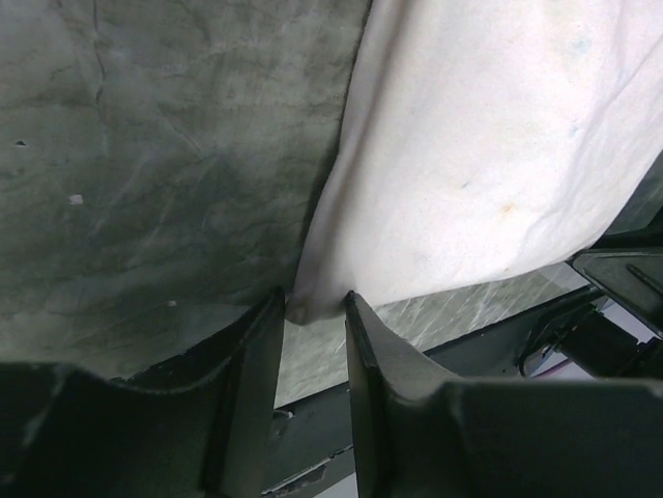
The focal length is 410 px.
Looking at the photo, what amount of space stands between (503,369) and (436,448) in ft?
1.446

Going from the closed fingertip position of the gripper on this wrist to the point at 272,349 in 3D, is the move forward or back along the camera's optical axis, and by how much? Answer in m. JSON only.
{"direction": "back", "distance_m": 0.031}

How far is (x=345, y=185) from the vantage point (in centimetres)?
12.7

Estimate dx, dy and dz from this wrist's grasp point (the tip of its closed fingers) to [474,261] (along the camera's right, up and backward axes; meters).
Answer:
(0.074, 0.013, -0.042)

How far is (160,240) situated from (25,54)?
5.0cm

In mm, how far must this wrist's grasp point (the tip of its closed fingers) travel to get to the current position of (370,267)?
24

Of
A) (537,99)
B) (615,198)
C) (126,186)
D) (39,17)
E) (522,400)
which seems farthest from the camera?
(615,198)

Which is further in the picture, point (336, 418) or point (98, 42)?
point (336, 418)

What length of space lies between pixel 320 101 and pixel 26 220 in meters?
0.077

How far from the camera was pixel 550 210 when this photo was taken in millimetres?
204

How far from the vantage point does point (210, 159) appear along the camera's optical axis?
4.11 inches

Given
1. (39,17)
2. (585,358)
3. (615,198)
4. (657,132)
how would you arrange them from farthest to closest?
(585,358), (615,198), (657,132), (39,17)

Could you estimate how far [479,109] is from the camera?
0.137 m

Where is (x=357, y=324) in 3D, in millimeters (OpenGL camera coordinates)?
(8, -19, -109)

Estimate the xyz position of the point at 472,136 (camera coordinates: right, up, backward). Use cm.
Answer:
(5.1, 4.1, -14.3)

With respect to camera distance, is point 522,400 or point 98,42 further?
point 98,42

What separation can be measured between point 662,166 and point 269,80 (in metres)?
0.400

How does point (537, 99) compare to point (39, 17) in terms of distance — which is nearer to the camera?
point (39, 17)

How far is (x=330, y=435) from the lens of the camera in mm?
248

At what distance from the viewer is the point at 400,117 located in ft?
0.392

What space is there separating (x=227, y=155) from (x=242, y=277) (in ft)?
0.146

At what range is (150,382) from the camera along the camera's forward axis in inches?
2.60

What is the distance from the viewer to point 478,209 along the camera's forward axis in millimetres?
169

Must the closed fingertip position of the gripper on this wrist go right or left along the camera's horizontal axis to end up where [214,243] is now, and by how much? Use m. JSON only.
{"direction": "left", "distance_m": 0.028}

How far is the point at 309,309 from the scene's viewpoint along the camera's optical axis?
0.150 meters

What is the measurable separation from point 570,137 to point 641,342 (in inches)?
14.62

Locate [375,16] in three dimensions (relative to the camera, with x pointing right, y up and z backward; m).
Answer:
(0.012, 0.062, -0.106)
